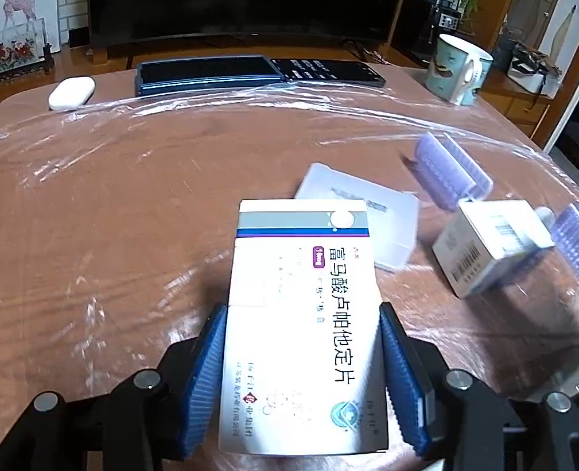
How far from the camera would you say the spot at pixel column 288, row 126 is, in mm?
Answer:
318 millimetres
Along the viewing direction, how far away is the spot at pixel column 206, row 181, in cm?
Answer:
25.3 centimetres
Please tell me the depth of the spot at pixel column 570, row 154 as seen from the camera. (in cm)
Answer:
224.1 centimetres
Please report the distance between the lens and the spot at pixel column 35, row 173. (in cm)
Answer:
23.4 centimetres
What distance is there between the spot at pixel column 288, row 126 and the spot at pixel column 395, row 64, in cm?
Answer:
133.3 centimetres
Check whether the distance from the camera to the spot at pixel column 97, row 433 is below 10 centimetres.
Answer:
yes
